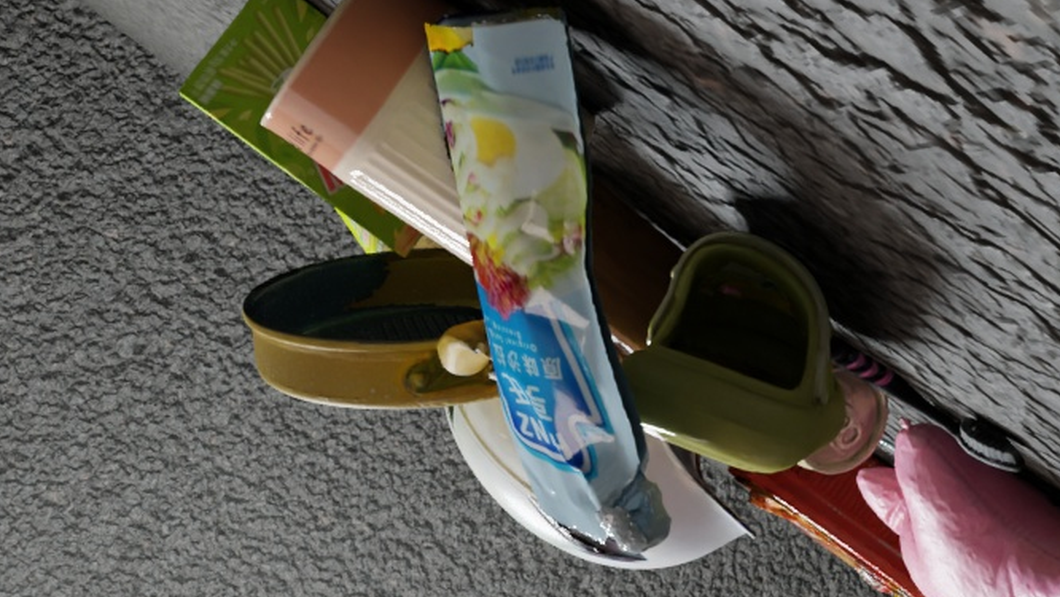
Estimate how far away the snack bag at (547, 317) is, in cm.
50.7
